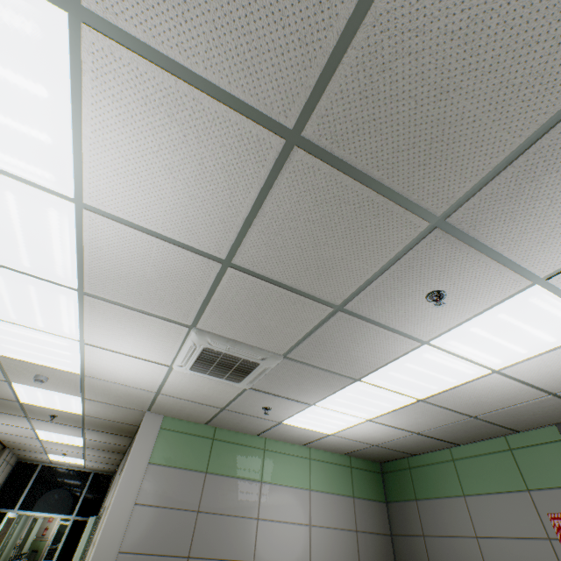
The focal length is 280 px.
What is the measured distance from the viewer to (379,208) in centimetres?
166

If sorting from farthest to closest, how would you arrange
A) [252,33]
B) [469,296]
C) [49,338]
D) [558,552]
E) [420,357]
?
[558,552]
[49,338]
[420,357]
[469,296]
[252,33]

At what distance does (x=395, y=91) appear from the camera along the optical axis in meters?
1.24

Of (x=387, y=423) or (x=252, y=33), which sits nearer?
(x=252, y=33)

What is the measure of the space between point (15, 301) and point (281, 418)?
12.2ft

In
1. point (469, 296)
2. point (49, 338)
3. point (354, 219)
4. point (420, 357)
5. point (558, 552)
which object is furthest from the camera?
point (558, 552)

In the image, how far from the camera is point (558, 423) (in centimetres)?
386

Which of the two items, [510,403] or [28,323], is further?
[510,403]

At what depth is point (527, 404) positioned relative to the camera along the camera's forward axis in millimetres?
3488

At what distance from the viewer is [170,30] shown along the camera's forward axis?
3.74ft

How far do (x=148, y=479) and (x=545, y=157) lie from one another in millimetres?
5659

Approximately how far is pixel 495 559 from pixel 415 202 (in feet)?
17.9

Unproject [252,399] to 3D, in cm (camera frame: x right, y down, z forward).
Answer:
(-39, 169, 399)

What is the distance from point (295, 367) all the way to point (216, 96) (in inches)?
106

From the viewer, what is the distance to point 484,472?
14.6ft

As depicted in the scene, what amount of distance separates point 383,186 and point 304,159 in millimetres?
473

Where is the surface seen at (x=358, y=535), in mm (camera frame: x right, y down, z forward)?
(1417, 4653, 5125)

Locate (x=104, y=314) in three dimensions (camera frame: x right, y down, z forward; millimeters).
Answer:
(-1674, 321, 2672)

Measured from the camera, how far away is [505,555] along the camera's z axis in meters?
3.88

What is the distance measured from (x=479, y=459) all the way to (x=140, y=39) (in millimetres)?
6437

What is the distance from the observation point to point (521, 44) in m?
1.10

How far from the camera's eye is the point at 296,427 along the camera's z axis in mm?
4777

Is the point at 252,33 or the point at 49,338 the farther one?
the point at 49,338
